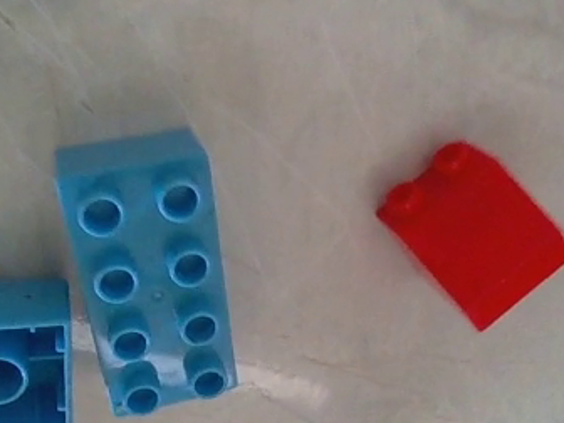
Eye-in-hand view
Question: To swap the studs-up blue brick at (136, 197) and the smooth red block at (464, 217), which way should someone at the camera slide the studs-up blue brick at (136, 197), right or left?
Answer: right

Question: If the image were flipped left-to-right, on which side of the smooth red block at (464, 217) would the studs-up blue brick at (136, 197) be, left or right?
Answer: right

